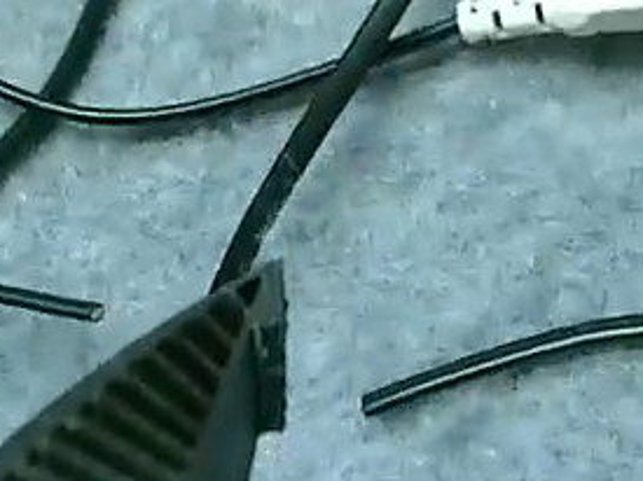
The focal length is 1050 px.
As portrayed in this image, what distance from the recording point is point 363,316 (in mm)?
203

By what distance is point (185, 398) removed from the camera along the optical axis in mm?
108

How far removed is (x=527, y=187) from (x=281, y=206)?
4.5 centimetres

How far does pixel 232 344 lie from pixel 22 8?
0.395 ft

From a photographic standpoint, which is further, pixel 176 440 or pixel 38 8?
pixel 38 8

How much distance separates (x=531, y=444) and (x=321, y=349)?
0.043 m

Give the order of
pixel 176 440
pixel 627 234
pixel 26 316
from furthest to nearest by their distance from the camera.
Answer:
pixel 26 316 → pixel 627 234 → pixel 176 440

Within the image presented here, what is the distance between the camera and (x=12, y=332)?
220 mm

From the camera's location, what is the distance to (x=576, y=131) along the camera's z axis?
190 mm

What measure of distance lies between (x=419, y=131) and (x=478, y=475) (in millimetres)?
66

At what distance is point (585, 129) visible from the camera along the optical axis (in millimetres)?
189

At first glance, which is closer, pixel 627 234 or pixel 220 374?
pixel 220 374

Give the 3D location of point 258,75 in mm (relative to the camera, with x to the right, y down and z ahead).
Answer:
(-12, -32, 201)

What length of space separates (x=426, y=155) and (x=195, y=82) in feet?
0.155

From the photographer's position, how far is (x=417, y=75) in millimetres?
194

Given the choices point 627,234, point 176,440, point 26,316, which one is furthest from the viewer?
point 26,316

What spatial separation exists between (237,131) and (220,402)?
10.2 cm

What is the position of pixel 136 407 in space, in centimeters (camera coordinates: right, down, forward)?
(-1.8, 1.6, 10.5)

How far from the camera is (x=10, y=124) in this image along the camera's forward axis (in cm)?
21.4

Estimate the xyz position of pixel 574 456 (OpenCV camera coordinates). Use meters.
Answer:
(0.047, 0.040, 0.199)

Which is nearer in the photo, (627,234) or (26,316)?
(627,234)

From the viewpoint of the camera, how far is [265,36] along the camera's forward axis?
0.199 meters

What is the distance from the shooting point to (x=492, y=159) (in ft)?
0.636
